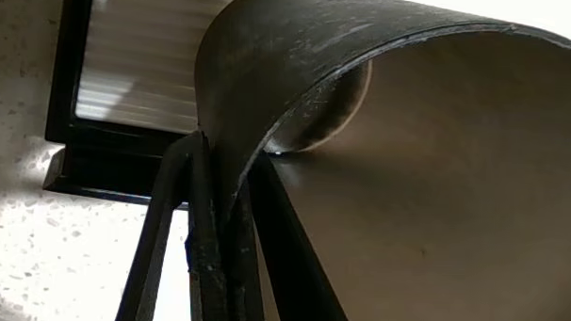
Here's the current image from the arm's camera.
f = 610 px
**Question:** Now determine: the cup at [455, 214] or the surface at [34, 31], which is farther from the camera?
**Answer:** Farther: the surface at [34, 31]

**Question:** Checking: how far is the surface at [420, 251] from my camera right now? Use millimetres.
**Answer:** It's about 177 mm away.

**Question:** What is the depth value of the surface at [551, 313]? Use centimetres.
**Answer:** About 15.3 cm.

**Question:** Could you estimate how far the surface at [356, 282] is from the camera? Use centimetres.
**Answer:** About 17.4 cm from the camera.

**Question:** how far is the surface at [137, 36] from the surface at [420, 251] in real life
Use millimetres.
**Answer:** It's about 113 mm.

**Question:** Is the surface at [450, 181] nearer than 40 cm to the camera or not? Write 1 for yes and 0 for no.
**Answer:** 1

